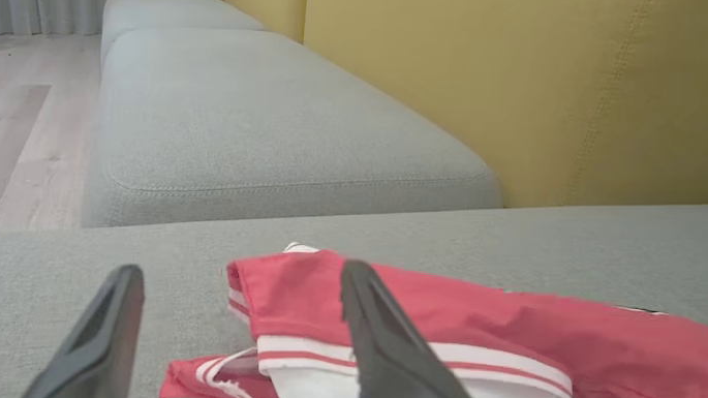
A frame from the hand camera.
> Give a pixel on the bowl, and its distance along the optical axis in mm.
I can't see the bowl here.
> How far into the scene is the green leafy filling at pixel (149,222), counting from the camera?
I can't spot any green leafy filling.
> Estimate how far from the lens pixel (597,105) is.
709 mm.
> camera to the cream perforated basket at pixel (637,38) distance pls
I can't answer that: there isn't a cream perforated basket in the photo.
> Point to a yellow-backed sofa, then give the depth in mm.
(548,38), 751 mm
